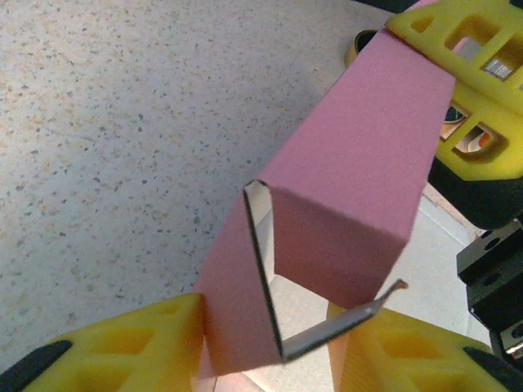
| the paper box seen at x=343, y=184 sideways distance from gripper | Right 0.5 inches |
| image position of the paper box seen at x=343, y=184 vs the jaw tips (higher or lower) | Higher |
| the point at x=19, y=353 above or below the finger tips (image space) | Below |
